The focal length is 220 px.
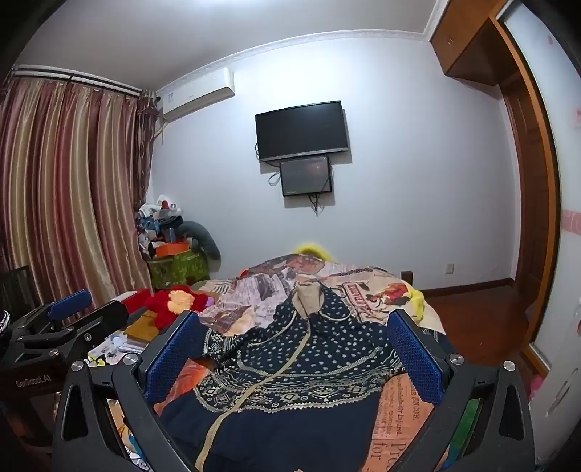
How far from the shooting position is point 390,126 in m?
1.51

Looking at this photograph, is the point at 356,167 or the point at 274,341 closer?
the point at 274,341

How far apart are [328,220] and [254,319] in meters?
1.23

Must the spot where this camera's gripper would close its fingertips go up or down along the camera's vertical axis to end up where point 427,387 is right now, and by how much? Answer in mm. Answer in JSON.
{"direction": "down", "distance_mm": 20}

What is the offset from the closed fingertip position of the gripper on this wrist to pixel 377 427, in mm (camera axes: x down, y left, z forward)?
(204, -111, 76)

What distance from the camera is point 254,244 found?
1.99m

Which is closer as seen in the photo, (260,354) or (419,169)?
(260,354)

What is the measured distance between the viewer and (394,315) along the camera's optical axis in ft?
0.34

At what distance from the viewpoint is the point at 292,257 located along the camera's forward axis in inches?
46.38

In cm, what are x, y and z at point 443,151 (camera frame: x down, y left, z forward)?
(-78.7, -126.4, 144.4)

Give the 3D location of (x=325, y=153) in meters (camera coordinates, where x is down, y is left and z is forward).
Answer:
(-0.718, -0.255, 1.642)

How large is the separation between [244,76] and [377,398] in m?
2.39

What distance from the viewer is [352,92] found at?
1.51 meters

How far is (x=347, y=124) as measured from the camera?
1.59m

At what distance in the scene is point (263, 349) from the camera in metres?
0.59

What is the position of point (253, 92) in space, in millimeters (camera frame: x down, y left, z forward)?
(-1404, 359, 1684)

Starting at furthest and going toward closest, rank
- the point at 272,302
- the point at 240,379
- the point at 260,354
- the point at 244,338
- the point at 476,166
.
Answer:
1. the point at 476,166
2. the point at 272,302
3. the point at 244,338
4. the point at 260,354
5. the point at 240,379

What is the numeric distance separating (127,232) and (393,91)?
266.7 centimetres

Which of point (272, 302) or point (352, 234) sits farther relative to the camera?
point (352, 234)

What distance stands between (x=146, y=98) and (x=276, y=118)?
1.61 m

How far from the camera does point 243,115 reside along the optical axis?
5.750 feet

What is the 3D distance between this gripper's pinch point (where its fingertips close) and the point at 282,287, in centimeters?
85.5

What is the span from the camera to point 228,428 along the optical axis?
23.1cm

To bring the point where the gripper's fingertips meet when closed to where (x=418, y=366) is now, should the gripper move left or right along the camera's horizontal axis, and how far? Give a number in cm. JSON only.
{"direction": "right", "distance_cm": 5.3}

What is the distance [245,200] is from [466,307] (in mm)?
2126

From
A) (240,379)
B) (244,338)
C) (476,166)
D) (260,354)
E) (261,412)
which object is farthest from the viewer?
(476,166)

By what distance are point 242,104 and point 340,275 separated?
1750mm
